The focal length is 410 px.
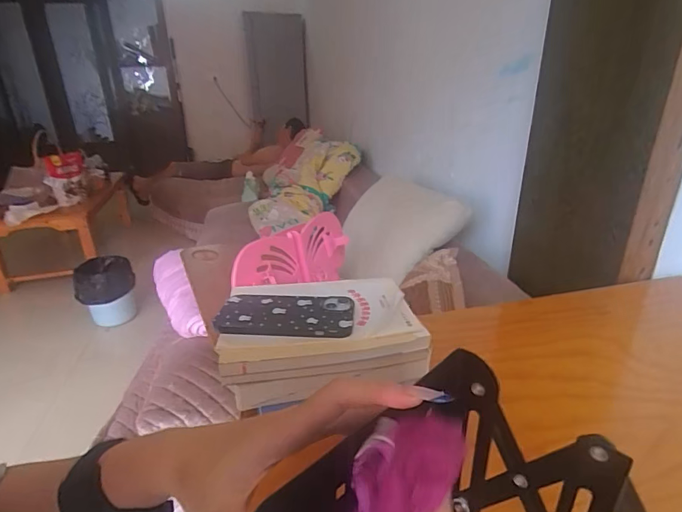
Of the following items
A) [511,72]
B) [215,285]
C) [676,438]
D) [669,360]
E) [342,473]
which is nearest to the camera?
[342,473]

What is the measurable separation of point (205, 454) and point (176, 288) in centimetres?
103.9

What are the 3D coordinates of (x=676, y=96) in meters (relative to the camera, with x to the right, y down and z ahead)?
(0.490, -0.233, 0.601)

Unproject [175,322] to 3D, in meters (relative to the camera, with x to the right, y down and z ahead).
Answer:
(-0.457, 0.182, 1.132)

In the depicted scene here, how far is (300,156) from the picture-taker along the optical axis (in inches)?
100.68

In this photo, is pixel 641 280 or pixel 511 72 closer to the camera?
pixel 641 280

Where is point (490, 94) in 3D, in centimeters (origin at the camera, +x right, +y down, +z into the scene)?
(41.1, -44.4, 113.2)

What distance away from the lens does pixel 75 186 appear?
2423mm

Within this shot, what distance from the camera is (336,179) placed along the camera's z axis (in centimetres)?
217.3

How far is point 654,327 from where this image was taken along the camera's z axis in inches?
23.10

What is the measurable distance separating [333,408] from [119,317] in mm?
2220

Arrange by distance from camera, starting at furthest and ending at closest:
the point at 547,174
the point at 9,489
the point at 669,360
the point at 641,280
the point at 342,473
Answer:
the point at 547,174 → the point at 641,280 → the point at 669,360 → the point at 9,489 → the point at 342,473

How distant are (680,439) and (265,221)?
1771mm

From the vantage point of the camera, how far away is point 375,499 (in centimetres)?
18.3

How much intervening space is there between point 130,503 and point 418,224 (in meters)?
1.023

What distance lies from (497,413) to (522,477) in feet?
0.140

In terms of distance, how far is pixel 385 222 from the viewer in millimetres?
1242

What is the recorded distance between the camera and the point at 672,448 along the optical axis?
401 millimetres

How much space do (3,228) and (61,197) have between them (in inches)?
12.77

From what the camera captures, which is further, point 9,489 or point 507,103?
point 507,103

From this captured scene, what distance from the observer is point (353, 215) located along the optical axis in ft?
4.338

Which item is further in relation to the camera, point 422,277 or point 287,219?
point 287,219

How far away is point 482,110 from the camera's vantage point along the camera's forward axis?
120.3 cm
